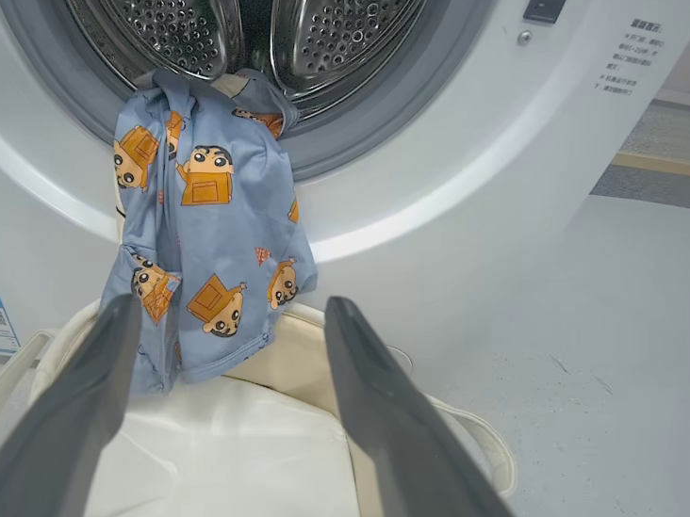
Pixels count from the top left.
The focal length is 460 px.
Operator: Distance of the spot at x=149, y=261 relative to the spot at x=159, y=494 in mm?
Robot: 209
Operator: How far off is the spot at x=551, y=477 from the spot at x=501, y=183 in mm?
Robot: 414
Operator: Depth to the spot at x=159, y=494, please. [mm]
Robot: 382
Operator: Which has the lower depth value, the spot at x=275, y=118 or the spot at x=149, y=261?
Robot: spot at x=149, y=261
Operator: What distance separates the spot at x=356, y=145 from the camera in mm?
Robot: 370
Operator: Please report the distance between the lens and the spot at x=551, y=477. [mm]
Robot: 608
